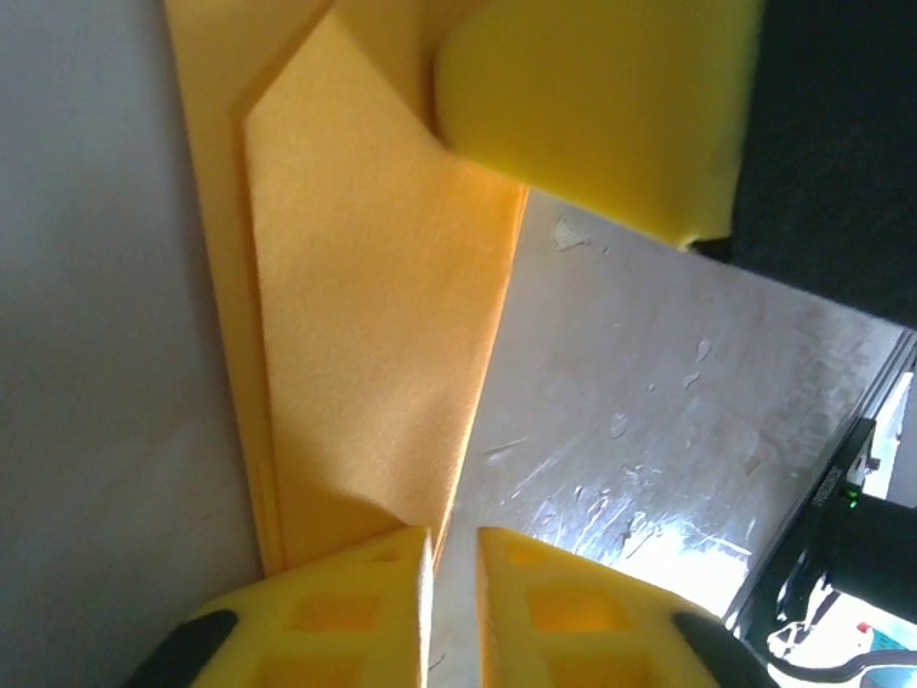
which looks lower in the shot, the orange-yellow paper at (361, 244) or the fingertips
The fingertips are lower in the shot.

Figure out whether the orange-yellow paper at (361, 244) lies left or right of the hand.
From what I can see, left.

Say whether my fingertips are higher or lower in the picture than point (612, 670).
In the picture, the fingertips appear higher than point (612, 670).

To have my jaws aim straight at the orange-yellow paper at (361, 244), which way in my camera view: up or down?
Needs to go up.

